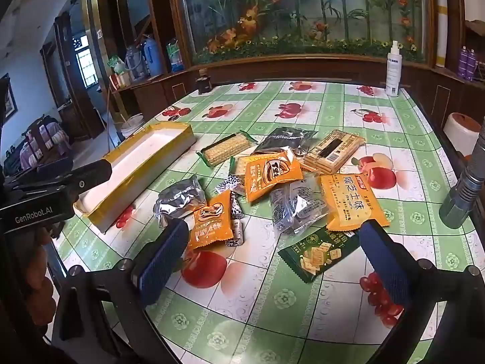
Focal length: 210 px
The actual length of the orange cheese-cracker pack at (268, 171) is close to 8.1 cm.
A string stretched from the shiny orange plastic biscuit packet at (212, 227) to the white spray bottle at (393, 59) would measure 61.1 cm.
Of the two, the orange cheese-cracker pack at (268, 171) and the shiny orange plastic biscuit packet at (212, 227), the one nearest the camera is the shiny orange plastic biscuit packet.
